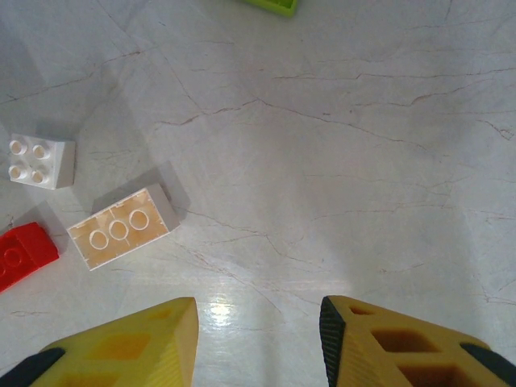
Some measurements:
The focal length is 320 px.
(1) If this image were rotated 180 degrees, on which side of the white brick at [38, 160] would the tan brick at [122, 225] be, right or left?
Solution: left
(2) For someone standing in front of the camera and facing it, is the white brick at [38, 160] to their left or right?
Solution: right
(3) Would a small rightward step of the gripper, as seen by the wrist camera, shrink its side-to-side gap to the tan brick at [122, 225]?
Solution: no
